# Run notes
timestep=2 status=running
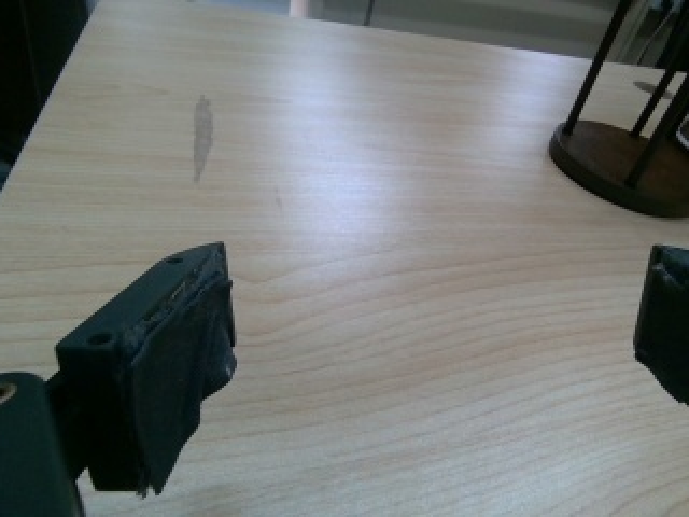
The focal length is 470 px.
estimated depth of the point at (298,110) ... 294 mm
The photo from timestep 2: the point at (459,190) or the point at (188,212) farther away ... The point at (459,190)
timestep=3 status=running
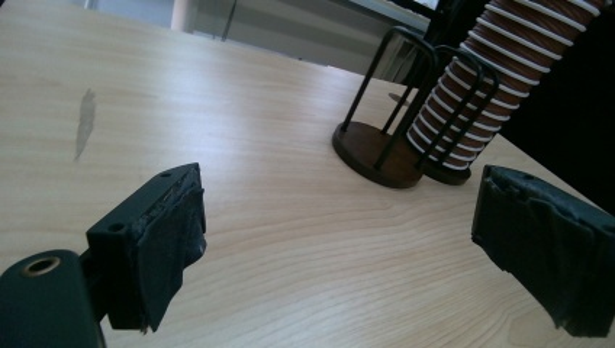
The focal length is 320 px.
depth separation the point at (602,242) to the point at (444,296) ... 163 mm
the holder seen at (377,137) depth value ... 372 mm
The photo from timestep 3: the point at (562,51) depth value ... 292 mm
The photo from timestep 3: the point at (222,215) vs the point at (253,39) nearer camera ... The point at (222,215)
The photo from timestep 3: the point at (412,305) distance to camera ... 207 mm
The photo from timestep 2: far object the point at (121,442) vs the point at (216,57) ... The point at (216,57)
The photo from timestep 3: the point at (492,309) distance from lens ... 233 mm
